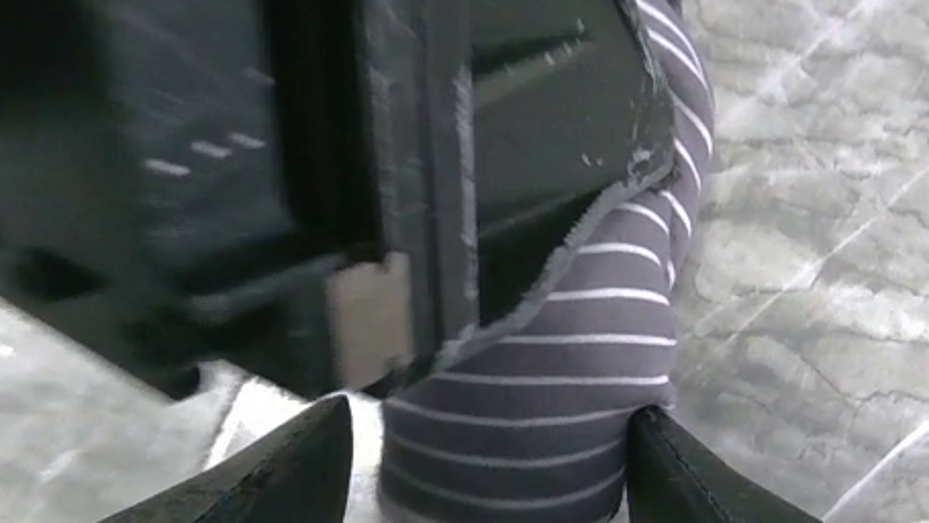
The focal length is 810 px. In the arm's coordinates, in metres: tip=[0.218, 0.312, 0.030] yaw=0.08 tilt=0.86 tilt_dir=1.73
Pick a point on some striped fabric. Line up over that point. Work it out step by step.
Striped fabric: at (503, 450)
Going straight down, the gripper lands at: (482, 422)
Offset right in the image ~ 0.007 m
Offset up in the image ~ -0.001 m
Image right, in the arm's axes = (cos(yaw), sin(yaw)) = (cos(0.08), sin(0.08)) = (0.997, 0.080)
Image up, in the arm's axes = (-sin(yaw), cos(yaw)) = (-0.080, 0.997)
Move = offset right * image right + offset up * image up = 0.007 * (0.997, 0.080) + (-0.001) * (-0.080, 0.997) = (0.007, 0.000) m
Target = tip + move = (0.218, 0.312) + (0.007, 0.000) = (0.225, 0.312) m
Distance to move = sqrt(0.007**2 + 0.000**2) = 0.007 m
Lined up already (within 0.02 m)? 0.007 < 0.02, so yes
